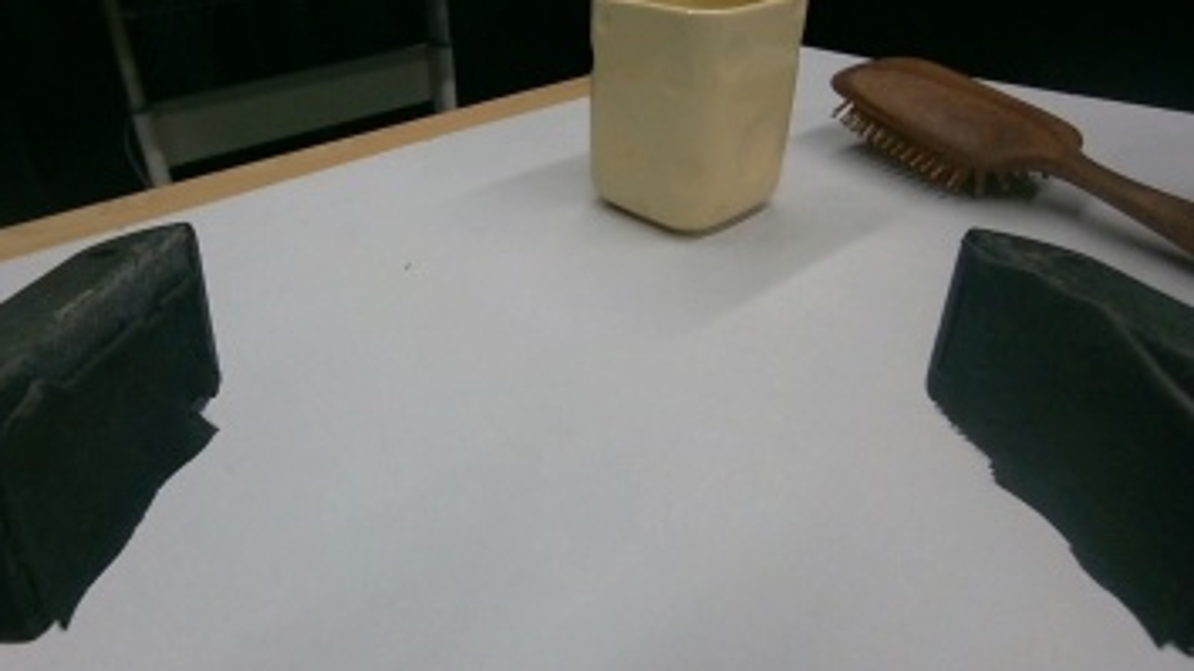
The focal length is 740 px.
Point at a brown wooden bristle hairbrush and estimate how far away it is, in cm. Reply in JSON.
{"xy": [962, 133], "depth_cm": 38.6}
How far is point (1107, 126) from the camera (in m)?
0.481
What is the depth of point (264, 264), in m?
0.363
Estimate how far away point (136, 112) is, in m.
1.515
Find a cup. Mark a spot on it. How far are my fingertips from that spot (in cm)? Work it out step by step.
Where the fingertips would meet: pixel (588, 293), depth ≈ 11.2 cm
Cup: pixel (693, 35), depth ≈ 31.6 cm
Forward = object depth − fingertip depth = 31.6 − 11.2 = 20.4 cm
Right of the fingertips ≈ 6.4 cm
Down from the fingertips ≈ -10.8 cm
Total distance = √(forward² + right² + down²) = √(20.4² + 6.4² + (-10.8)²) = 24.0 cm
